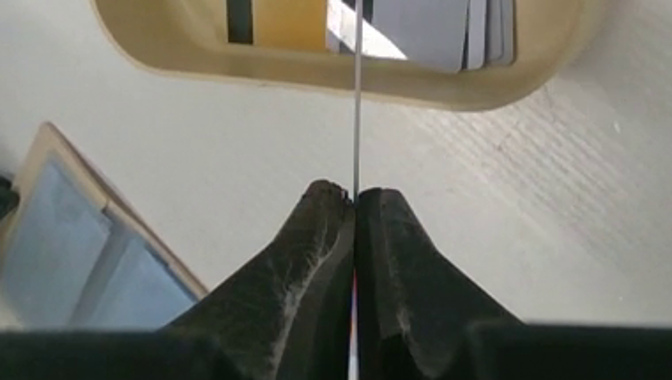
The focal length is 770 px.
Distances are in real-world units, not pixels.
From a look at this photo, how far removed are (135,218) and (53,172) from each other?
5.6 centimetres

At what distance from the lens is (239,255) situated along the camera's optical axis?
13.71 inches

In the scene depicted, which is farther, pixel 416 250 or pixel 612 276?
pixel 612 276

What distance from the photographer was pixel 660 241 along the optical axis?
9.79 inches

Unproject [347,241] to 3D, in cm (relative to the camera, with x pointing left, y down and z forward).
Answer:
(-0.2, 0.7, 10.5)

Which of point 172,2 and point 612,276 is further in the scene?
point 172,2

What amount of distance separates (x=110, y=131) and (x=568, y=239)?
218mm

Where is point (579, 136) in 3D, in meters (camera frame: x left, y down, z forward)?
(-0.081, -0.018, 0.251)

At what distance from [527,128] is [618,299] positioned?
0.066 metres

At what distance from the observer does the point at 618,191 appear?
0.251 metres

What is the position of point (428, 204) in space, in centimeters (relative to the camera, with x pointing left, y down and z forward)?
(-3.5, 0.5, 29.0)

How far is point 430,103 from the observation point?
22.9cm

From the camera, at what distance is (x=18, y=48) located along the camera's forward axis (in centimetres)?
38.5

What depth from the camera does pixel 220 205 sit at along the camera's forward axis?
0.345 metres

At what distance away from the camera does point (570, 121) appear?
0.825 feet

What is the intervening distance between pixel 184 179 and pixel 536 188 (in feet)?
0.535

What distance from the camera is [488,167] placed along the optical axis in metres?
0.272

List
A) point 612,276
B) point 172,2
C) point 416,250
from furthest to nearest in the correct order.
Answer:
point 172,2
point 612,276
point 416,250

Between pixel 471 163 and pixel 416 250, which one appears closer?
pixel 416 250

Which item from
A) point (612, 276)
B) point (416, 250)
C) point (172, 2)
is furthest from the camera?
point (172, 2)

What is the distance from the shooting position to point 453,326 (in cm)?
7.8

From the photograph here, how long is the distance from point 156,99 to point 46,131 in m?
0.081

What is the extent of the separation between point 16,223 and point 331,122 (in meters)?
0.217
